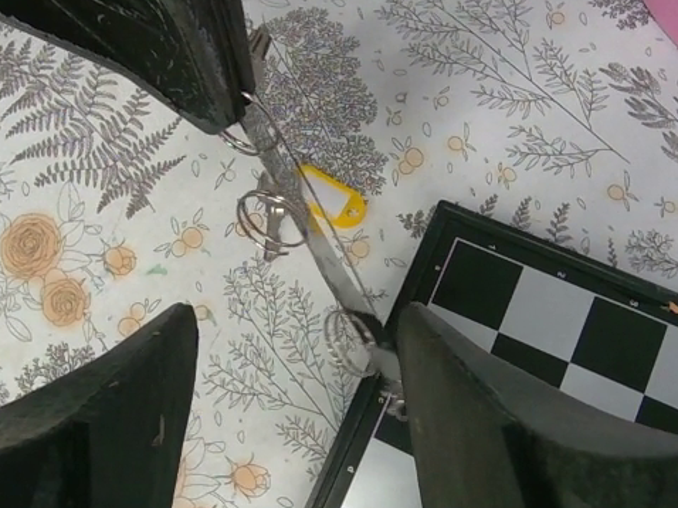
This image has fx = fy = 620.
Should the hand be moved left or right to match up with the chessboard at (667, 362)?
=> Right, no doubt.
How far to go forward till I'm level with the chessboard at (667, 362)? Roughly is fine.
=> The chessboard at (667, 362) is 6 cm ahead.
